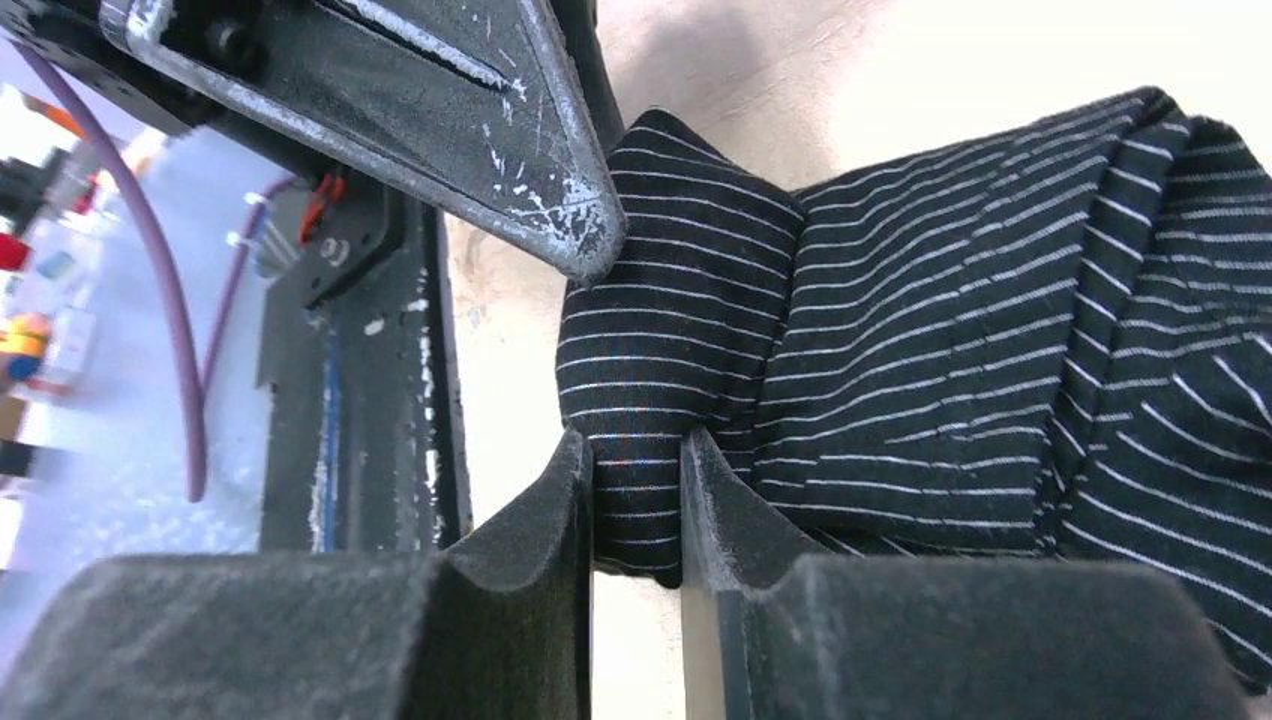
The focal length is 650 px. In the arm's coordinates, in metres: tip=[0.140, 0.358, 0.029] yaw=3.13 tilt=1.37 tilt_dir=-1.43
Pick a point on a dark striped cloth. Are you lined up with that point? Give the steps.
Dark striped cloth: pixel (1008, 408)
Going straight down, the gripper lands at: (641, 437)
Offset right in the image ~ 0.073 m
Offset up in the image ~ -0.006 m (measured in the arm's xy plane; from this camera angle, the point appears above the landing spot)
Image right, in the arm's axes = (cos(yaw), sin(yaw)) = (cos(3.13), sin(3.13)) = (-1.000, 0.012)
Image up, in the arm's axes = (-sin(yaw), cos(yaw)) = (-0.012, -1.000)
Move = offset right * image right + offset up * image up = 0.073 * (-1.000, 0.012) + (-0.006) * (-0.012, -1.000) = (-0.073, 0.007) m
Goal = tip + move = (0.140, 0.358) + (-0.073, 0.007) = (0.067, 0.365) m
Distance to move = sqrt((-0.073)**2 + 0.007**2) = 0.073 m
Lined up (within 0.02 m)? 0.073 >= 0.02, so no
